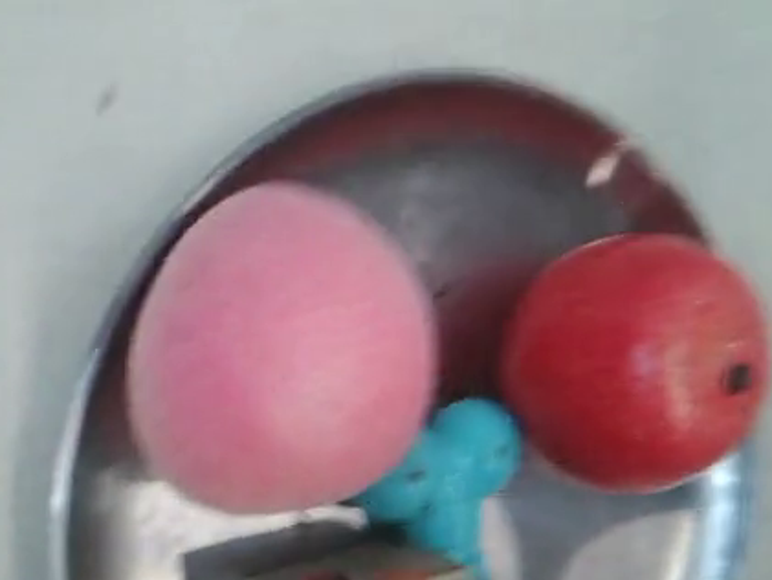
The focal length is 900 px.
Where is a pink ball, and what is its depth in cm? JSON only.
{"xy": [283, 362], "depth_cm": 20.3}
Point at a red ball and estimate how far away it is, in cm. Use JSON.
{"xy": [639, 349], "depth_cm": 26.0}
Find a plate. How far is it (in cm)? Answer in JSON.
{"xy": [488, 171], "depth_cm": 29.9}
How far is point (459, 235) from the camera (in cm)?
30.0
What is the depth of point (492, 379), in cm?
31.2
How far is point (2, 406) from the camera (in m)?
0.239
